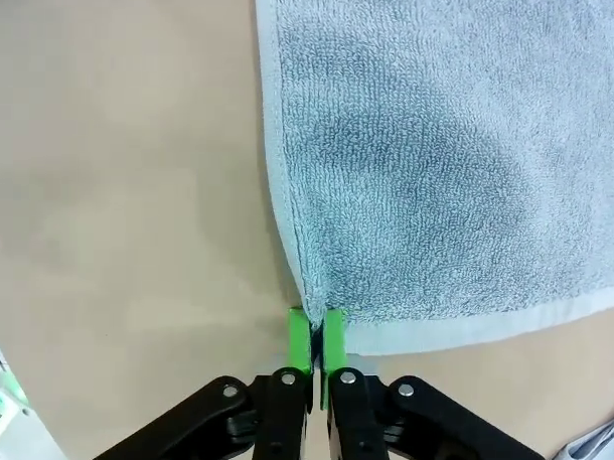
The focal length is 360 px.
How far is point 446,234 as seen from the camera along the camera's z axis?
145 mm

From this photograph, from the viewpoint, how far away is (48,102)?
4.35 inches

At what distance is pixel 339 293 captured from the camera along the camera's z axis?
150mm

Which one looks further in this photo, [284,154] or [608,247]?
[608,247]

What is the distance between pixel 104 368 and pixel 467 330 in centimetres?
18.4

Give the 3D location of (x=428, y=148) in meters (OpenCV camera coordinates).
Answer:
(0.046, -0.031, 0.132)

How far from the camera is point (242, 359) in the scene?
159 mm

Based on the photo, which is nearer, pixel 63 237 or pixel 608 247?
pixel 63 237

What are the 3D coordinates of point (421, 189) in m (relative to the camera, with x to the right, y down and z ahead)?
(0.045, -0.016, 0.138)

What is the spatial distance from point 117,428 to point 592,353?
1.051 ft

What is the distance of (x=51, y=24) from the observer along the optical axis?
0.099 metres

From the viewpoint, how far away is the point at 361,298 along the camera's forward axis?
15.2 centimetres

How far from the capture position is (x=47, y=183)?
0.400 ft

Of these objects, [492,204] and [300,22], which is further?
[492,204]

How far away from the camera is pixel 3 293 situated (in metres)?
0.136

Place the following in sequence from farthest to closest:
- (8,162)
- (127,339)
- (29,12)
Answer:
1. (127,339)
2. (8,162)
3. (29,12)

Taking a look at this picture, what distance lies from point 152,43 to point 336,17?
0.213 feet

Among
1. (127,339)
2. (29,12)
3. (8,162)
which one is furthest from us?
(127,339)

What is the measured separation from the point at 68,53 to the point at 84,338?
5.06 inches

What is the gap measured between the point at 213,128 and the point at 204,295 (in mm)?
68

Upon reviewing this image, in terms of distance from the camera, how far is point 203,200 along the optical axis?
0.132 m

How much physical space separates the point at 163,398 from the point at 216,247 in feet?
0.306

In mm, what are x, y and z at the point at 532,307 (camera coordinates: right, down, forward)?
(121, 41, 166)
